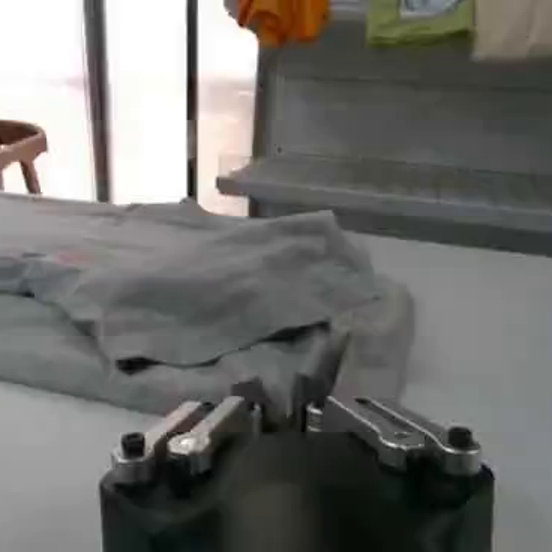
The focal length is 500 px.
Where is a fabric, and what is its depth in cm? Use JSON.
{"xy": [414, 23], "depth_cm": 90.7}
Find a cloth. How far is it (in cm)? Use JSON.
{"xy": [524, 27], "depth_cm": 86.6}
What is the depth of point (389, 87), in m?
1.296
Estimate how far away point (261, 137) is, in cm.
142.8
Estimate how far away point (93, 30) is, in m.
1.681
